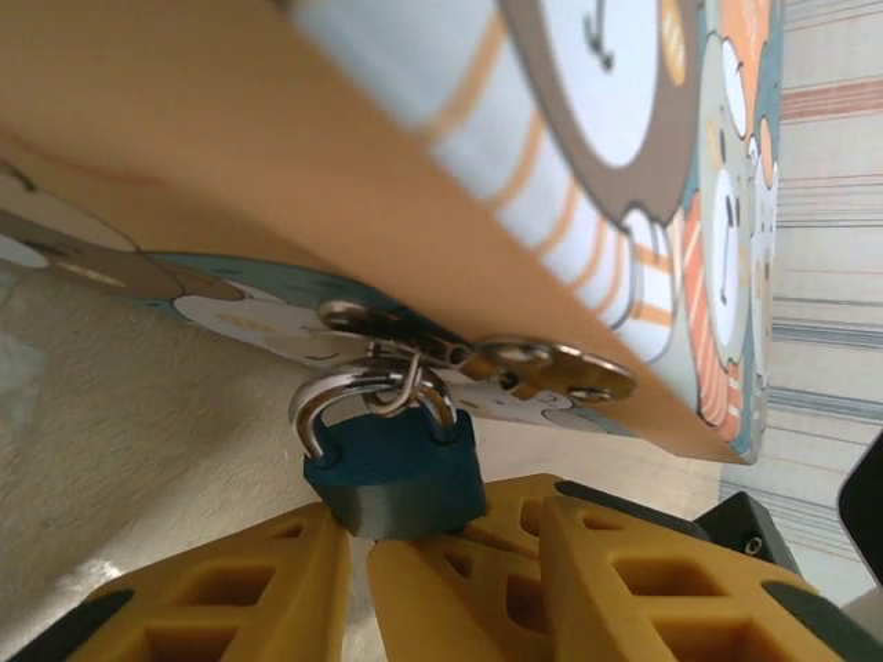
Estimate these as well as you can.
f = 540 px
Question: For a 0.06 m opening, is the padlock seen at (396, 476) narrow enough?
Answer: Yep

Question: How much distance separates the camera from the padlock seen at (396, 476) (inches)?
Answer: The camera is 3.1 in from the padlock seen at (396, 476).

